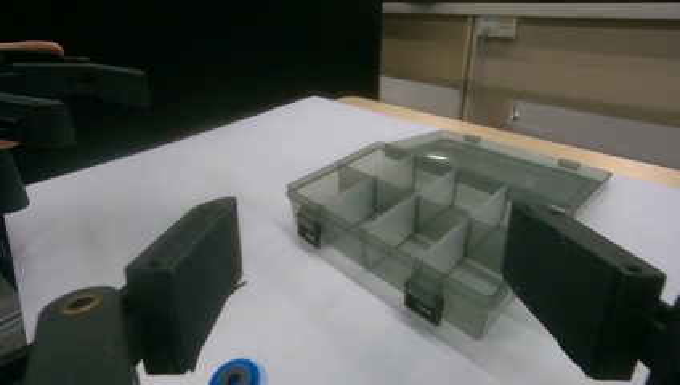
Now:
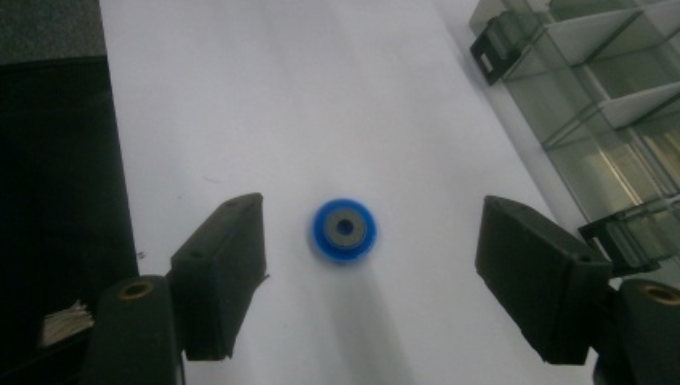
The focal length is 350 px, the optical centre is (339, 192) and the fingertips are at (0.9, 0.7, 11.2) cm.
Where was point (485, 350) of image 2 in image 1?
out of view
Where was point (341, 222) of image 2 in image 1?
[232, 375]
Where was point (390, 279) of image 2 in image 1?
out of view
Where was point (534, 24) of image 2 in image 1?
[317, 208]
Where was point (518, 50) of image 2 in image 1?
[318, 223]
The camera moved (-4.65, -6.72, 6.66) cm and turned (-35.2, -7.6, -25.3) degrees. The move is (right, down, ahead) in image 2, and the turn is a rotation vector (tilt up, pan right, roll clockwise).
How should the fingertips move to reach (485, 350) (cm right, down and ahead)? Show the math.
Match in image 1: out of view, so can't triangulate
Estimated depth ≈ 15.0 cm
Right of the camera = (x - centre x) · depth / focal length = (485 - 339) · 15.0 / 350 = 6.3 cm
Down from the camera = (y - centre y) · depth / focal length = (350 - 192) · 15.0 / 350 = 6.8 cm
From the fingertips = (right, down, depth) - fingertips = (6.3, 6.8, 15.0) - (0.9, 0.7, 11.2) = (5.4, 6.1, 3.8) cm
Is that point where the fingertips would close? no
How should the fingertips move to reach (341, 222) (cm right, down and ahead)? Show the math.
Match in image 1: (232, 375)
Lens distortion: small
Without the rotation = (232, 375) rotated by (35.2, 7.6, 25.3) degrees = (272, 104)
Disparity in y = 104 - 222 = -118 px
Pixels from centre = 104 - 192 = -88 px
Depth = (focal length · move down - pixels from centre · move ahead) / disparity = (350 · (-6.72) - (-88) · 6.66) / (-118) = (-2352 - (-586.08)) / (-118) = -1765.92 / (-118) = 15.0 cm
Right of the camera = (x - centre x) · depth / focal length = (341 - 339) · 15.0 / 350 = 0.1 cm
Down from the camera = (y - centre y) · depth / focal length = (222 - 192) · 15.0 / 350 = 1.3 cm
From the fingertips = (right, down, depth) - fingertips = (0.1, 1.3, 15.0) - (0.9, 0.7, 11.2) = (-0.8, 0.6, 3.8) cm
Is that point where the fingertips would close? no
